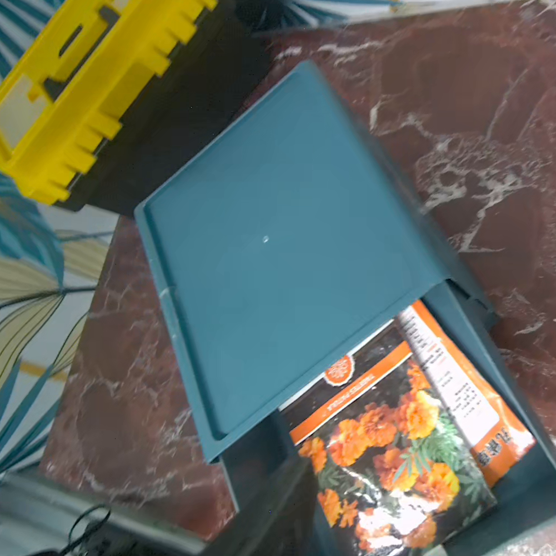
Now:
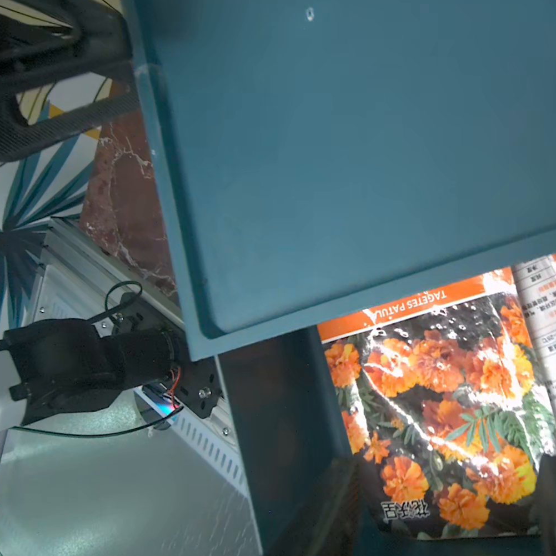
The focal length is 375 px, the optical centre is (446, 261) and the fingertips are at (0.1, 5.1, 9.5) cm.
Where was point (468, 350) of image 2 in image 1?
[395, 407]
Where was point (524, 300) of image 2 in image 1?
[420, 360]
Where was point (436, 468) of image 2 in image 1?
[392, 508]
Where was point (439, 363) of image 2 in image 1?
[378, 425]
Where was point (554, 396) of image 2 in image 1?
[453, 416]
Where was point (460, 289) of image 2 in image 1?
[381, 368]
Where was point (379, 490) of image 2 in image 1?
[355, 549]
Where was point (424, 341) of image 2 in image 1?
[366, 413]
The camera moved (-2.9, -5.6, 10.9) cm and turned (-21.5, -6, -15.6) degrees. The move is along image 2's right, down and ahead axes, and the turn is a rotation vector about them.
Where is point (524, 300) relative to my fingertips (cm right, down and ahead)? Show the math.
Match in image 1: (420, 360)
Lens distortion: small
With the camera's turn undone = (420, 360) rotated by (21.5, 6, 15.6) degrees = (453, 213)
Parallax in y = 213 - 300 = -87 px
Pixels from centre = 213 - 261 = -48 px
Depth = (focal length · move down - pixels from centre · move ahead) / parallax = (375 · (-5.6) - (-48) · 10.9) / (-87) = (-2100 - (-523.2)) / (-87) = -1576.8 / (-87) = 18.1 cm
Right of the camera = (x - centre x) · depth / focal length = (524 - 446) · 18.1 / 375 = 3.8 cm
Down from the camera = (y - centre y) · depth / focal length = (300 - 261) · 18.1 / 375 = 1.9 cm
From the fingertips = (right, down, depth) - fingertips = (3.8, 1.9, 18.1) - (0.1, 5.1, 9.5) = (3.7, -3.2, 8.6) cm
If I closed now, would that point be between the fingertips? no
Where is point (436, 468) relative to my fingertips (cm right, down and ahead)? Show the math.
Match in image 1: (392, 508)
Lens distortion: small
With the camera's turn undone = (392, 508) rotated by (21.5, 6, 15.6) degrees = (399, 325)
Parallax in y = 325 - 468 = -143 px
Pixels from centre = 325 - 261 = 64 px
Depth = (focal length · move down - pixels from centre · move ahead) / parallax = (375 · (-5.6) - 64 · 10.9) / (-143) = (-2100 - 697.6) / (-143) = -2797.6 / (-143) = 19.6 cm
Right of the camera ≈ -0.5 cm
Down from the camera ≈ 10.1 cm
From the fingertips = (right, down, depth) - fingertips = (-0.5, 10.1, 19.6) - (0.1, 5.1, 9.5) = (-0.6, 5.0, 10.1) cm
If I closed now, would that point be between the fingertips? no
